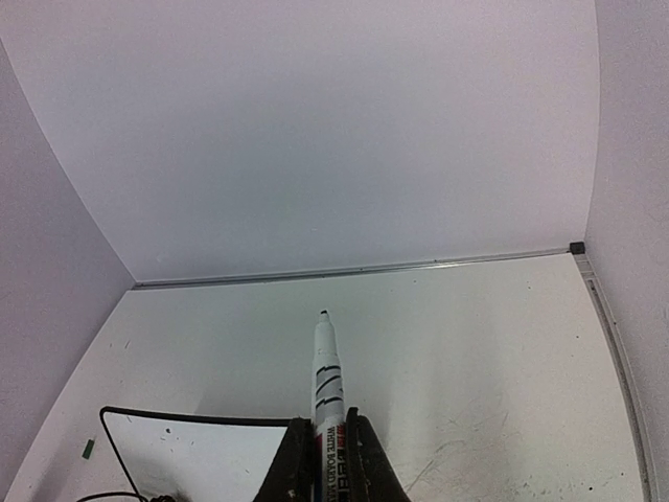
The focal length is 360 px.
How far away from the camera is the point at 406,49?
0.449 metres

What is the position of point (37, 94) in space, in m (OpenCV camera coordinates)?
(-0.692, -0.375, 0.611)

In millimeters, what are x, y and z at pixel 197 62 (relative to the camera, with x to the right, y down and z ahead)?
(-217, -317, 521)

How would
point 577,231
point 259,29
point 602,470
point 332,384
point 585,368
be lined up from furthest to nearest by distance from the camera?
point 577,231, point 259,29, point 585,368, point 602,470, point 332,384

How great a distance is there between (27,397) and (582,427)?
1058 mm

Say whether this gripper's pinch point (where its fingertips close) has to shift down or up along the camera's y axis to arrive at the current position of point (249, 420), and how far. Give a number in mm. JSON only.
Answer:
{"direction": "down", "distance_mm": 101}

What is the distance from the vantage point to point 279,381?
1.828ft

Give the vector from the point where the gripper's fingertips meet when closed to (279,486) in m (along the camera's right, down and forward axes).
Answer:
(-0.012, -0.004, -0.032)

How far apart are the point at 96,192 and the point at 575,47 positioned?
103.2cm

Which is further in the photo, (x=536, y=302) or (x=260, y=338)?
(x=260, y=338)

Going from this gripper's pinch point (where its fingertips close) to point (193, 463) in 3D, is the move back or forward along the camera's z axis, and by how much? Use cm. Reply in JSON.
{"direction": "forward", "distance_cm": 22.7}

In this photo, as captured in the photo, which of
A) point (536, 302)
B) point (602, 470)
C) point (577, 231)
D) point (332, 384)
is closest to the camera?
point (332, 384)

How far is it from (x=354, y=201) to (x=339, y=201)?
2.9cm

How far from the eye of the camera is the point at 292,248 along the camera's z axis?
747mm

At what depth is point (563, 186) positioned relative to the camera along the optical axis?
517 millimetres

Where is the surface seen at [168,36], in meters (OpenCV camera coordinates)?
(-0.266, -0.363, 0.494)

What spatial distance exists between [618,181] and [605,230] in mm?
98

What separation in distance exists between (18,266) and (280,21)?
0.765 m

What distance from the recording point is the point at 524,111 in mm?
461

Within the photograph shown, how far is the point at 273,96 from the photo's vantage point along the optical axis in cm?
54.0

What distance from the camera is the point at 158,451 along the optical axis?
32.9 cm

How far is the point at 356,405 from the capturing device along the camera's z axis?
485 mm

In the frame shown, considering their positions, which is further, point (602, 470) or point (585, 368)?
point (585, 368)

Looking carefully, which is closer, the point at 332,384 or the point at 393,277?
the point at 332,384

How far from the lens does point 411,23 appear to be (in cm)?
42.2

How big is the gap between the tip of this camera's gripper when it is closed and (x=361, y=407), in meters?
0.425

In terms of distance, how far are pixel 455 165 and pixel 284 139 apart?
0.941 ft
